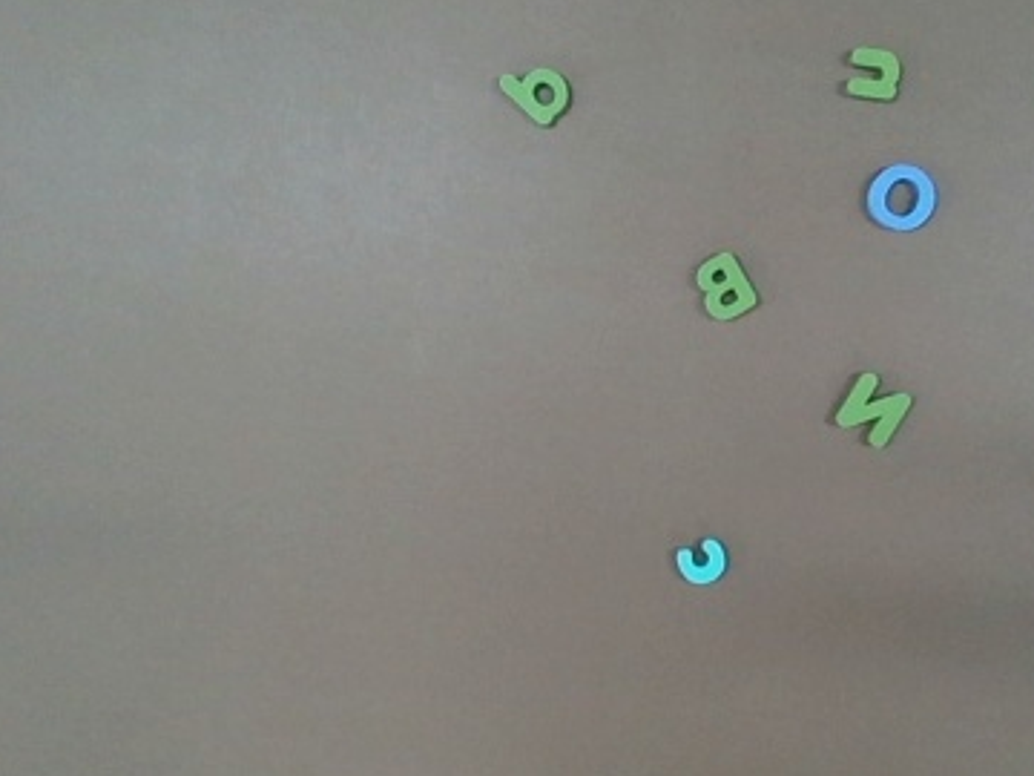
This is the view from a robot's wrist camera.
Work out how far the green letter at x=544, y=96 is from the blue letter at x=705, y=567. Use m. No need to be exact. Around 0.26 metres, point to point.
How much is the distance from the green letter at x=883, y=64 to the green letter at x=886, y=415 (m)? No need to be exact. roughly 0.18 metres
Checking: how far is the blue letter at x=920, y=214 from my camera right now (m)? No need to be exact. It's about 0.57 metres away.
